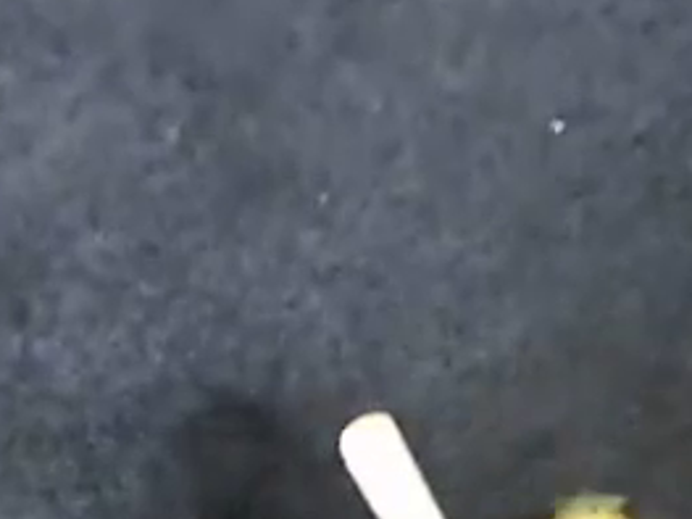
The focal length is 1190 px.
Depth to the point at x=177, y=436, please. [millimetres] A rough figure will do. Tell me briefly.
About 122 mm from the camera.
Depth to the point at x=364, y=59, please. [millimetres] A rough figure will do. Tell me briefly.
Somewhere near 108 mm.
the camera and the point at x=369, y=359 more than 90 mm apart? (yes/no)
yes
please estimate depth for the point at x=682, y=248
[millimetres] A rough figure will do. Tell me briefly.
116 mm or so.
What's the distance from my viewpoint to the point at x=124, y=85 (millimetres)? A rough figure will do. Tell me briefly.
It's roughly 108 mm from the lens.
Is the point at x=14, y=117 nearer than 200 mm to the camera or not? (yes/no)
yes
